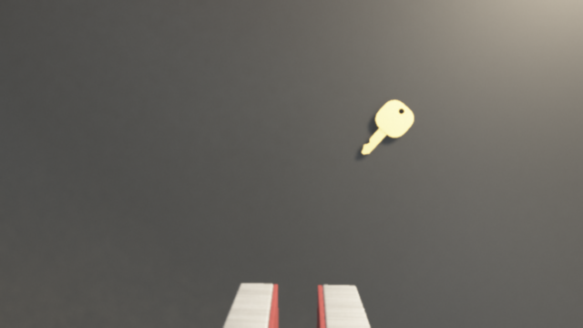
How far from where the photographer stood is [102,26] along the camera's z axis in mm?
281

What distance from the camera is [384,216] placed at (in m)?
0.259

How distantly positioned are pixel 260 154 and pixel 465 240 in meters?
0.154

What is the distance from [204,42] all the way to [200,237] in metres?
0.143

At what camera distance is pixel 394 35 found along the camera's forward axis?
26.1cm

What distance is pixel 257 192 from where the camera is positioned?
0.268 metres

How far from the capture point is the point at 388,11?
10.31 inches

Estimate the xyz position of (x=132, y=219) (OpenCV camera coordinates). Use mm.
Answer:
(-118, 41, 276)

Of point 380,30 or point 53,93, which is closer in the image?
point 380,30

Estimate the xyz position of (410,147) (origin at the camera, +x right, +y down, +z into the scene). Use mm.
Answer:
(83, -12, 259)

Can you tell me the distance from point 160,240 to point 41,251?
0.094 metres

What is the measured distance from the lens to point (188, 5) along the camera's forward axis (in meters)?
0.275

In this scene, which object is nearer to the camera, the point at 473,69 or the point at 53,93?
the point at 473,69

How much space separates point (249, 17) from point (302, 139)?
98mm

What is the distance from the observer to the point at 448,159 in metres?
0.256

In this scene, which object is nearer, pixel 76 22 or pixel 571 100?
pixel 571 100

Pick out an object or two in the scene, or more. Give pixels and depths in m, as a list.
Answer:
- key (390, 123): 0.257 m

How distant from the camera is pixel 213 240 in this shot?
0.270m
